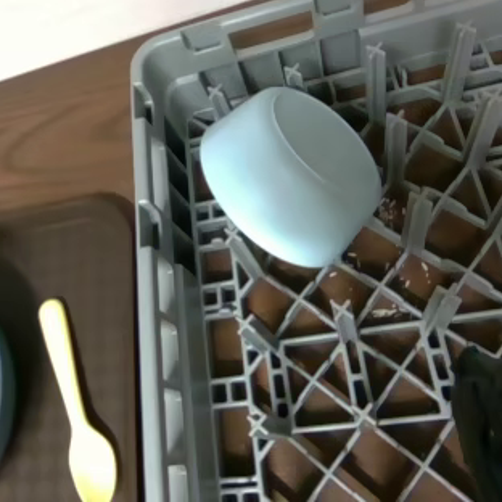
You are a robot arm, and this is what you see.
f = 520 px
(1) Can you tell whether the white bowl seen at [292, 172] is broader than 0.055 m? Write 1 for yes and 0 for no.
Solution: 1
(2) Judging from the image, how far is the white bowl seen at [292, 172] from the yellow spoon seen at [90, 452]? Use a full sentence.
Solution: The straight-line distance between the white bowl seen at [292, 172] and the yellow spoon seen at [90, 452] is 0.240 m.
